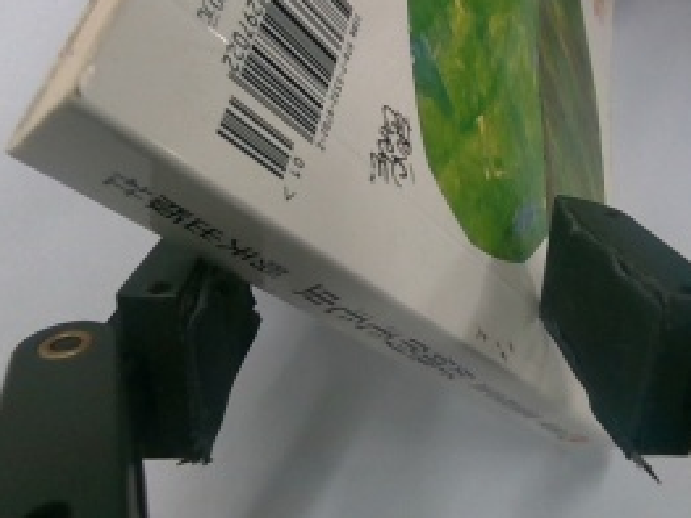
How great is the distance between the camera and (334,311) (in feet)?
0.259

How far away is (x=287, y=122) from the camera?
0.067 metres

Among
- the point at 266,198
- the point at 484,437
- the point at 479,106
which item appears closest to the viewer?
the point at 266,198

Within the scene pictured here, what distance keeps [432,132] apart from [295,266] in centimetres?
3.2

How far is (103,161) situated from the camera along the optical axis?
0.057m

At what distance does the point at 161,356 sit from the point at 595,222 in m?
0.066

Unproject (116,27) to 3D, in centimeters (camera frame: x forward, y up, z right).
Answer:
(5.4, 2.2, -2.2)

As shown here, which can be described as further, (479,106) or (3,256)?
(3,256)

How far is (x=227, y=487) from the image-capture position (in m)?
0.125

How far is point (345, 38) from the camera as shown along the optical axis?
75mm

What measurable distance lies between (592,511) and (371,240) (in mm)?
97

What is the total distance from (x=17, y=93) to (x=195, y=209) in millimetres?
134

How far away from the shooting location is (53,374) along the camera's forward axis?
65mm

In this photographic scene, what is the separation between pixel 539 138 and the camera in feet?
0.368

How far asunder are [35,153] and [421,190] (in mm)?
49

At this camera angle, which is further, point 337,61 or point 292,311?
point 292,311

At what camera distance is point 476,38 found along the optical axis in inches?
3.82

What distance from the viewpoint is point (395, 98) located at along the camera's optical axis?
0.264 ft

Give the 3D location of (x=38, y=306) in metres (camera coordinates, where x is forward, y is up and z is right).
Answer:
(0.138, -0.011, -0.074)

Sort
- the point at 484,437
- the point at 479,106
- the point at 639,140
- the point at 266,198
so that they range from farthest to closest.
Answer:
the point at 639,140, the point at 484,437, the point at 479,106, the point at 266,198

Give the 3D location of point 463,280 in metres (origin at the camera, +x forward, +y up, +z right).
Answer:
(0.086, -0.003, 0.018)
